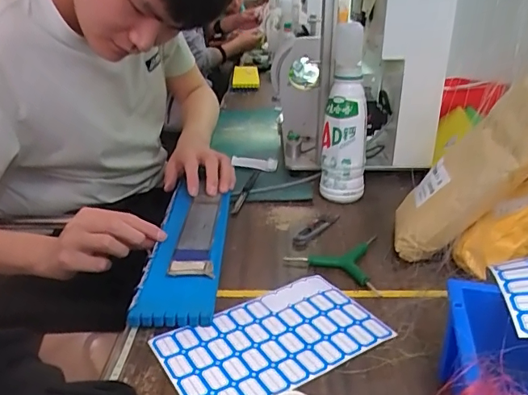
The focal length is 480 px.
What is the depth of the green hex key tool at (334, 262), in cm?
56.6
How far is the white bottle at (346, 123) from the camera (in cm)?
70.7
